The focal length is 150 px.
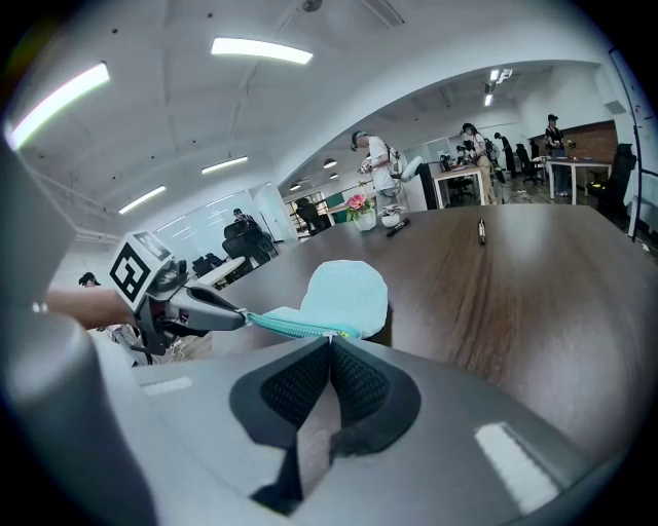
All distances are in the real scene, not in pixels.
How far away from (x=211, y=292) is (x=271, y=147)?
17.831 feet

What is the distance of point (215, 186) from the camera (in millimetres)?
3684

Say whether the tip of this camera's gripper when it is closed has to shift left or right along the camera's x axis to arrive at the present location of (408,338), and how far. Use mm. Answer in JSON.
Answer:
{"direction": "right", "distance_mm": 93}

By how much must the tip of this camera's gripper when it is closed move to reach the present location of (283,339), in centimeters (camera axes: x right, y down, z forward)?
(-6.9, 7.1, 11.7)

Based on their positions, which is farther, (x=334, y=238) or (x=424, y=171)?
(x=424, y=171)

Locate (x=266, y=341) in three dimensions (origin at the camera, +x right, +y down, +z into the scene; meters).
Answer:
(-0.108, 0.135, 0.231)

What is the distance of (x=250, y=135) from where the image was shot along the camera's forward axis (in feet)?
10.562

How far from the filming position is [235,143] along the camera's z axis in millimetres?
3237

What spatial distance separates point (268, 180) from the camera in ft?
15.310

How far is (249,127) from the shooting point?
9.647 feet

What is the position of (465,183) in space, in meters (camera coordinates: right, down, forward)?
(2.949, -1.717, 2.587)

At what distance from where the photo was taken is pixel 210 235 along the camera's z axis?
3766 millimetres

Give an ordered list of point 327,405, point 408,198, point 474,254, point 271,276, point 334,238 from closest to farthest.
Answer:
point 327,405 → point 474,254 → point 271,276 → point 334,238 → point 408,198

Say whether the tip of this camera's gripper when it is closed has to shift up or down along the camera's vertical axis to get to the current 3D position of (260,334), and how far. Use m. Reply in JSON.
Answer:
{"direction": "down", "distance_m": 0.082}

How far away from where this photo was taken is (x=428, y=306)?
0.180 metres

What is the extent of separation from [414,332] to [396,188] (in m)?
2.099

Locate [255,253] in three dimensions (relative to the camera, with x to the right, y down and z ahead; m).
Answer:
(-1.067, -0.108, 2.044)

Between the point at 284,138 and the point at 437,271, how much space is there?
4.922 metres

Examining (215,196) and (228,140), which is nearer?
(228,140)

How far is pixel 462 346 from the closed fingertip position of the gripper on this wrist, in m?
0.140

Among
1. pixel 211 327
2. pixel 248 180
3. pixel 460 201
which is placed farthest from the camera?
pixel 248 180

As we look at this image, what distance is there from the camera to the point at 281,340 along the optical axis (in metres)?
0.223

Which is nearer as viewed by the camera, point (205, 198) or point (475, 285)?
point (475, 285)

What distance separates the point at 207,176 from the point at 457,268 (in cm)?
558.2

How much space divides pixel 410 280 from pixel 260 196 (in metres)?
5.672

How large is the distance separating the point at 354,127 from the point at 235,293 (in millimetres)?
3439

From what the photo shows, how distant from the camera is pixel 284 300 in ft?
1.120
